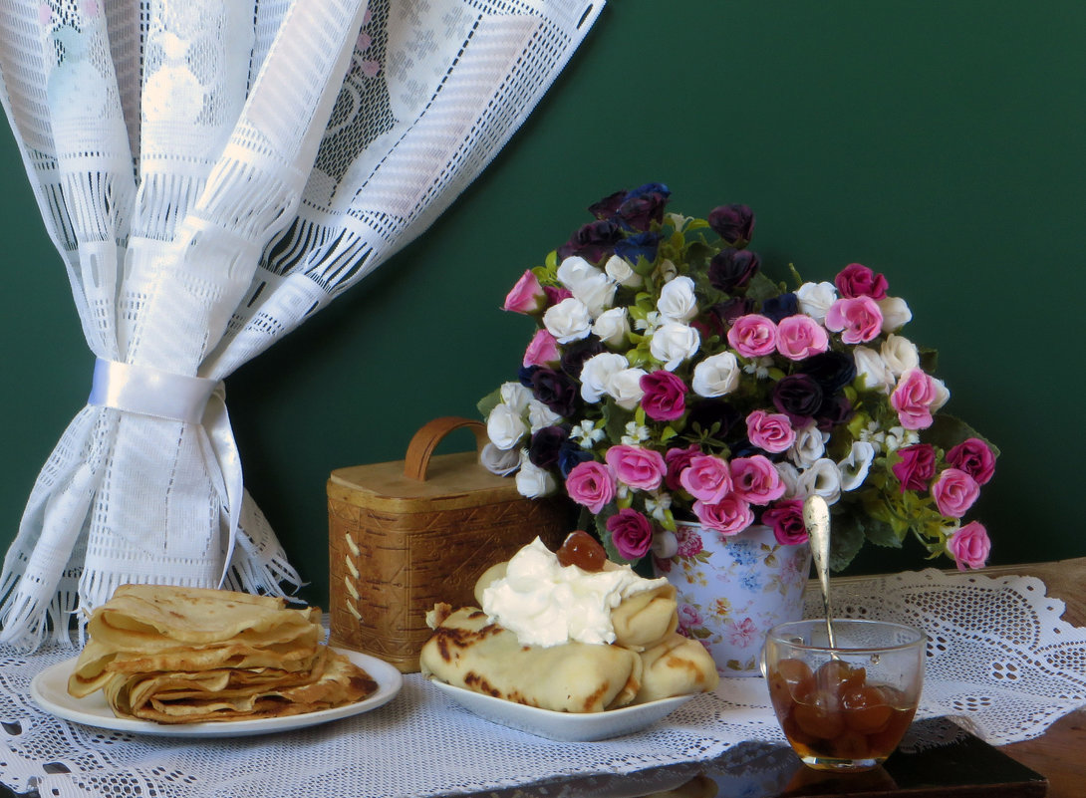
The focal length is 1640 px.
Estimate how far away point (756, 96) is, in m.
1.267
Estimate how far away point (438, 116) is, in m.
1.161
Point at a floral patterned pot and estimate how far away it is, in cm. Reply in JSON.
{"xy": [735, 591], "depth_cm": 108.2}
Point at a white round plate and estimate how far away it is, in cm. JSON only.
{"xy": [106, 716], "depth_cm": 93.6}
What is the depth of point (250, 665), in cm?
94.3
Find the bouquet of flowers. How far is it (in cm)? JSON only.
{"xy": [726, 392], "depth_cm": 104.3}
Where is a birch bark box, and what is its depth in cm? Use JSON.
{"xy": [422, 539], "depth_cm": 107.9}
